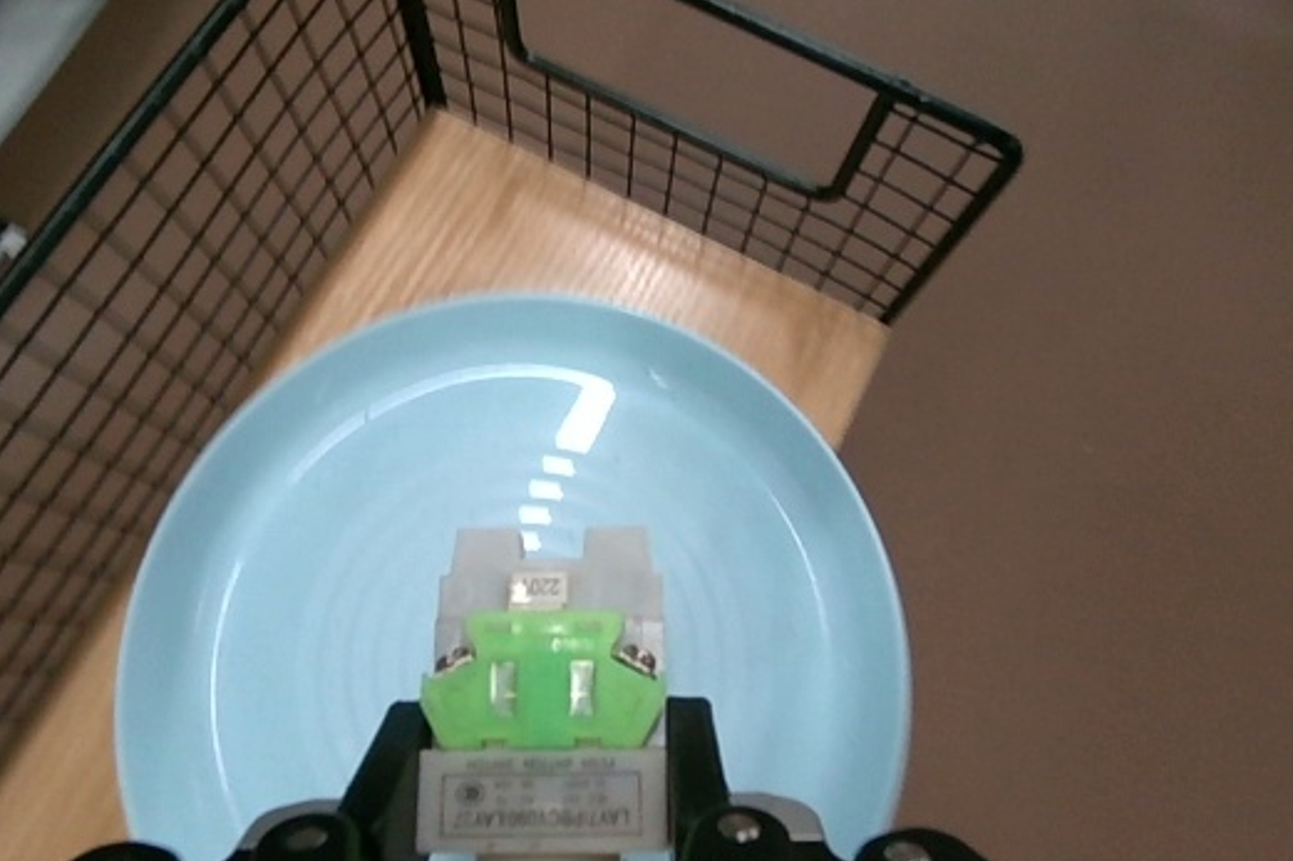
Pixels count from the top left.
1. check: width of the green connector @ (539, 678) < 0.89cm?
No.
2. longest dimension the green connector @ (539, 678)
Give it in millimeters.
35mm.
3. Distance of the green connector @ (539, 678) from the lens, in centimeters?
14.4cm.
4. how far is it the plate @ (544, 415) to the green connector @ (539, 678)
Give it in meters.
0.121m.
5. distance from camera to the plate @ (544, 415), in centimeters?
25.9cm.
